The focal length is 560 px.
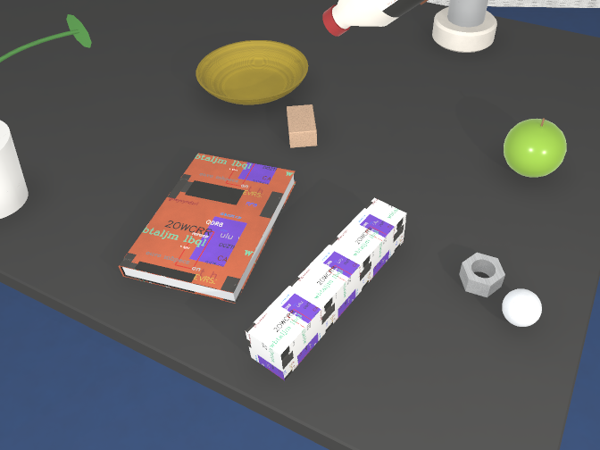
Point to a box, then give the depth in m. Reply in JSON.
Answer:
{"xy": [302, 126], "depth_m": 0.736}

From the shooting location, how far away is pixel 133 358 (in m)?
1.576

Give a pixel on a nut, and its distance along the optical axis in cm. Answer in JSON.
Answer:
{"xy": [485, 267], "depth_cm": 57.9}

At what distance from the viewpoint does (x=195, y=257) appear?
598 millimetres

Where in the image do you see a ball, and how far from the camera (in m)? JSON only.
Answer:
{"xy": [521, 307], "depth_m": 0.514}

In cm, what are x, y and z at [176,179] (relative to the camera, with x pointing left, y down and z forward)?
(15.6, -5.7, 71.4)

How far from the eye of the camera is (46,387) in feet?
5.021

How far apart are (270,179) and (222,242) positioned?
10.9cm

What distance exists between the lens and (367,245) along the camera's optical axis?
1.829 feet

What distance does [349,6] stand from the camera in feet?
1.844

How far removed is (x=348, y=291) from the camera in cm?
54.7

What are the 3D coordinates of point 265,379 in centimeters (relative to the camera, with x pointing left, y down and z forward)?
(3.1, 14.2, 51.7)

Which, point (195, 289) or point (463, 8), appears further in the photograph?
point (463, 8)

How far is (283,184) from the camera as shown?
670 millimetres

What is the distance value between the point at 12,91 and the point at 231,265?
0.524 m

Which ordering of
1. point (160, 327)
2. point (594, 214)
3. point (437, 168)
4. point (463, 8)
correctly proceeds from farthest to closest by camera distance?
point (463, 8) > point (437, 168) > point (594, 214) > point (160, 327)

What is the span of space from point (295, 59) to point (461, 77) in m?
0.255

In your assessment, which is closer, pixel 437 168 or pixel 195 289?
pixel 195 289

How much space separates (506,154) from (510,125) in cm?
10.9

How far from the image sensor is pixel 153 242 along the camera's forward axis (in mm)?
616

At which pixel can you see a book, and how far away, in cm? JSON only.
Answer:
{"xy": [211, 228], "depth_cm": 62.6}
